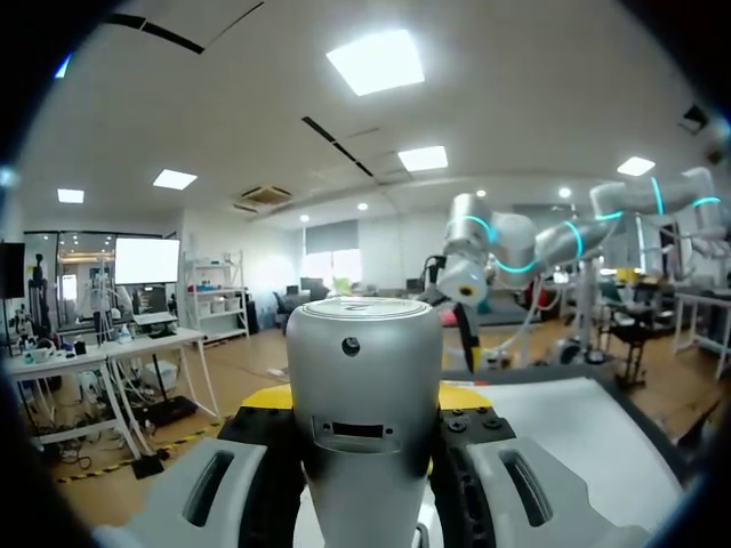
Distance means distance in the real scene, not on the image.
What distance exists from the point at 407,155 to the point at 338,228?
112.89 inches

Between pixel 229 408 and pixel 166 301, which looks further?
pixel 229 408

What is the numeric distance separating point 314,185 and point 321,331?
13.389 ft

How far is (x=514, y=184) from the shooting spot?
3488mm

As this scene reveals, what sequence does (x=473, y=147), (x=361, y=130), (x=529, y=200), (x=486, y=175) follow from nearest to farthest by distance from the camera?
(x=361, y=130) < (x=473, y=147) < (x=486, y=175) < (x=529, y=200)

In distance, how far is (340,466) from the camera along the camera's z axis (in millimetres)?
63

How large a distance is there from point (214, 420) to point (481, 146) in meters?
4.052

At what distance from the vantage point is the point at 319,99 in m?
1.648

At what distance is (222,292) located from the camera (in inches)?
161.67

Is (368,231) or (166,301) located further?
(368,231)

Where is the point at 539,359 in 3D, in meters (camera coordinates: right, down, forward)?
(1.899, 0.864, 2.147)

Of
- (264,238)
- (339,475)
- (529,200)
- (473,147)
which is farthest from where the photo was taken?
(264,238)

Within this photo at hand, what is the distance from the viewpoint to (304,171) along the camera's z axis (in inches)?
122.72

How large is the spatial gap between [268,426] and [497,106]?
105.58 inches

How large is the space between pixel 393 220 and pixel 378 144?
260.2 centimetres

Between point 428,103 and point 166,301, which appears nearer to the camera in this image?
point 166,301

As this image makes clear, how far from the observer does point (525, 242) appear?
423 mm

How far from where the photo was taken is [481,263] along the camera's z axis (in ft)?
1.364

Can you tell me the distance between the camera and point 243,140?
2.043m

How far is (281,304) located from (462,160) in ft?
14.921

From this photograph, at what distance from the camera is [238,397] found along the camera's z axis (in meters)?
1.873

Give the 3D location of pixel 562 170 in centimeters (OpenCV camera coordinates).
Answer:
(311.0, -181.8, 269.3)

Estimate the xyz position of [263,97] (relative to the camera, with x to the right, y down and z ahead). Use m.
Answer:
(-0.915, -1.571, 1.455)
